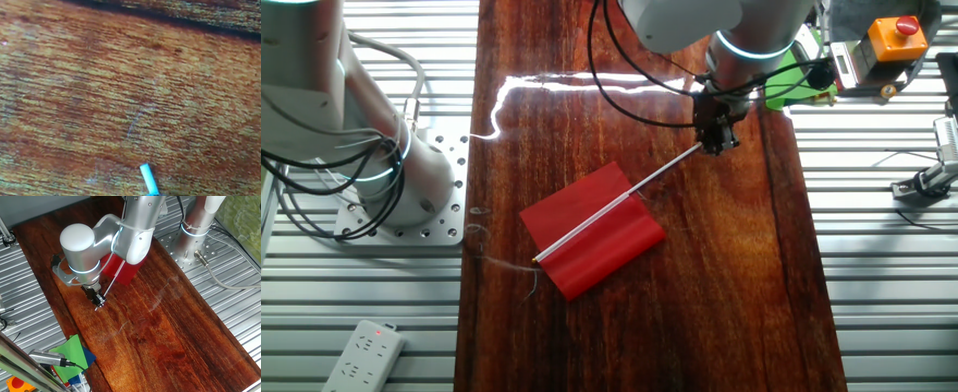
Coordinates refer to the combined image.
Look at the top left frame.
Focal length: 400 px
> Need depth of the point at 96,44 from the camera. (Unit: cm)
27.0 cm
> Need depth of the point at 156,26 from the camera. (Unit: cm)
26.7 cm
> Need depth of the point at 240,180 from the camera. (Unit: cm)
26.5 cm
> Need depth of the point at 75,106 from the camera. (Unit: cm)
27.2 cm
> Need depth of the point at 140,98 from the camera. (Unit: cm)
26.9 cm
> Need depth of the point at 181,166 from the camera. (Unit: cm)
26.8 cm
